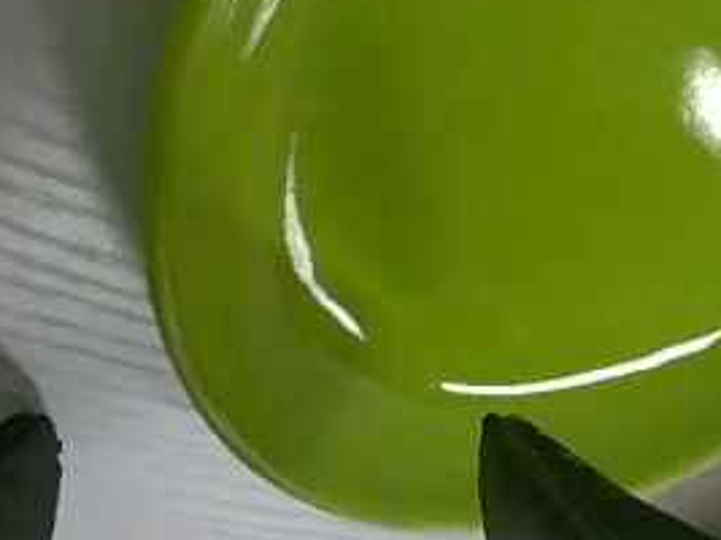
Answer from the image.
Find the distance between point 638,66 and the camera.
A: 5.6 centimeters B: 23.5 centimeters C: 14.6 centimeters D: 9.0 centimeters
C
Please report the distance between the lens and point 503,9.
A: 13.0 centimeters B: 8.5 centimeters C: 19.8 centimeters
A
Depth of point 328,12 from the viewer?
A: 34.3 centimeters B: 11.8 centimeters C: 16.8 centimeters D: 24.0 centimeters
B
How much extra depth does point 711,60 have over point 211,171?
A: 3.1 centimeters B: 6.5 centimeters
A
Tell me the distance from the camera to point 584,36.
A: 26.5 centimeters B: 7.2 centimeters C: 13.9 centimeters D: 3.8 centimeters
C
How much distance separates the camera from point 276,85?
A: 6.9 centimeters B: 20.8 centimeters C: 12.0 centimeters D: 4.0 centimeters
C
